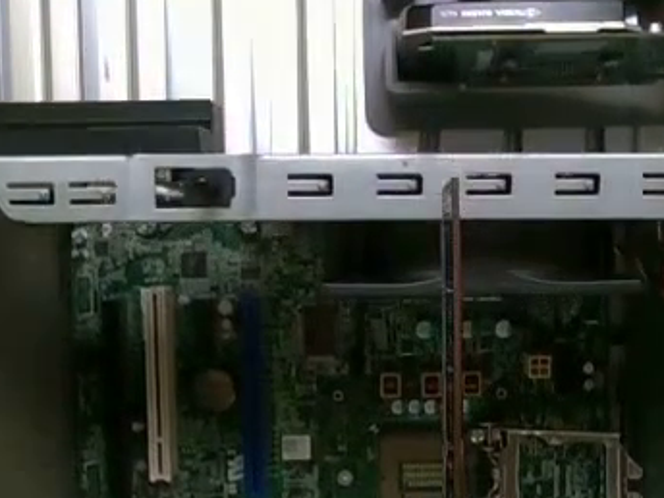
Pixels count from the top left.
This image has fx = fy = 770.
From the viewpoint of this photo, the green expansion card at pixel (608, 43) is 0.281 m away.
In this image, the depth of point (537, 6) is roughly 0.278 m.
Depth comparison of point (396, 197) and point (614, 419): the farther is point (614, 419).
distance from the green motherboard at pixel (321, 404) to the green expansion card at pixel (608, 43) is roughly 0.196 m
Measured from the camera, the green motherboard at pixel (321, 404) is 0.350 m away.
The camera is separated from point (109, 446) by 0.352 m.
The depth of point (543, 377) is 0.335 m.
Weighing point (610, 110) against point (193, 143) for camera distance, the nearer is point (193, 143).
